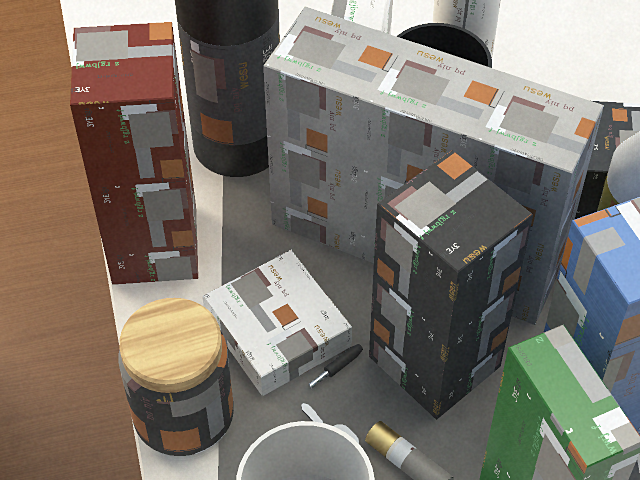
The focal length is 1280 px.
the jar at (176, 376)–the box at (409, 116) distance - 22.8 centimetres
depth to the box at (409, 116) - 84.8 centimetres
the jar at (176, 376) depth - 82.1 centimetres
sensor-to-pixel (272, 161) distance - 95.6 centimetres
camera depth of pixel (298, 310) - 93.9 centimetres
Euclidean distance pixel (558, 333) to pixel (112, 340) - 105.6 centimetres
